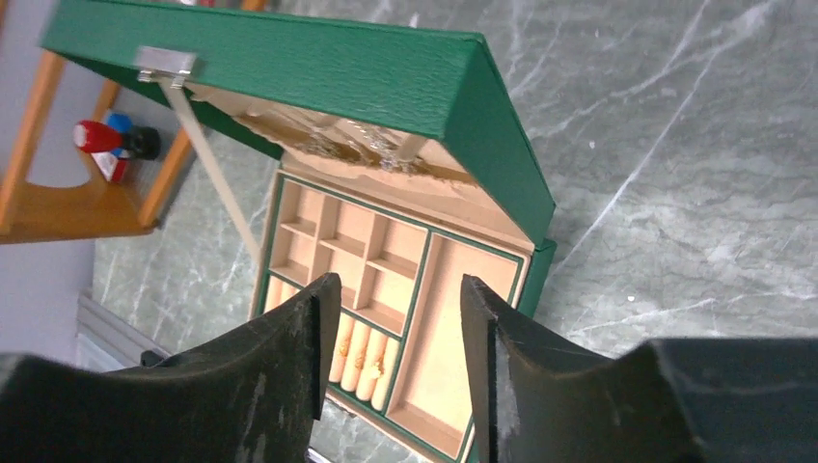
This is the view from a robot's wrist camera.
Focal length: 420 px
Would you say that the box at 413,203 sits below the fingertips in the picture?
No
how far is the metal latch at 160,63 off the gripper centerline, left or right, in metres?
Left: 0.09 metres
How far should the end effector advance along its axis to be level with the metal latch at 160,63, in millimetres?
Roughly 60 millimetres
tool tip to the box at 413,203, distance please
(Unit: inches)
Roughly 6 inches
